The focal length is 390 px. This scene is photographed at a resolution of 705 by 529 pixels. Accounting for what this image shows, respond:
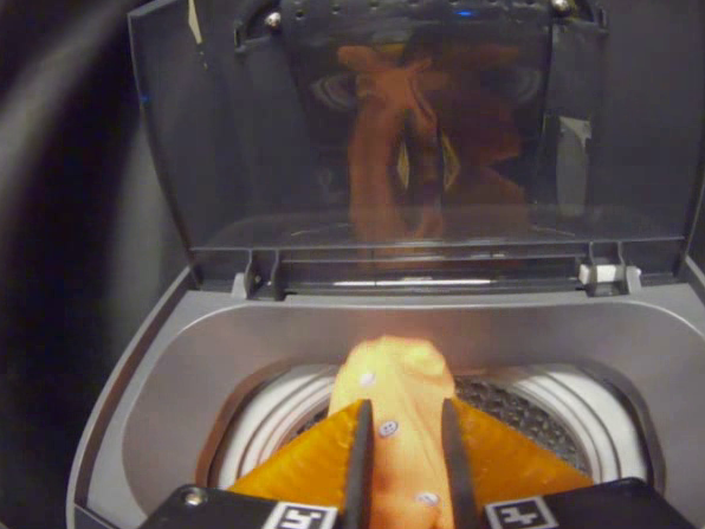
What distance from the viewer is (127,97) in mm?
311

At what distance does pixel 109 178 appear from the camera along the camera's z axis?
0.331 meters

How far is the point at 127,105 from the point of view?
31.5cm

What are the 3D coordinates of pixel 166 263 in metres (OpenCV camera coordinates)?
(-0.220, 0.001, 0.420)

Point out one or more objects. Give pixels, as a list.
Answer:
- lid (416,126)
- drum (582,421)
- orange shirt (405,398)

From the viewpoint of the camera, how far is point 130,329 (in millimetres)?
390

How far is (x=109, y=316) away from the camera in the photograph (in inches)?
14.55

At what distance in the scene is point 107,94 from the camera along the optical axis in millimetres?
287

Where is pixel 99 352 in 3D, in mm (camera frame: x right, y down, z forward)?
(-295, 116, 366)

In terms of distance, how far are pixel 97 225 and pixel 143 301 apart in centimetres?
11.5

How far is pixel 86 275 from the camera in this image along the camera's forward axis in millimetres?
337

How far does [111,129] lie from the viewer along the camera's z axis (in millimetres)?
312
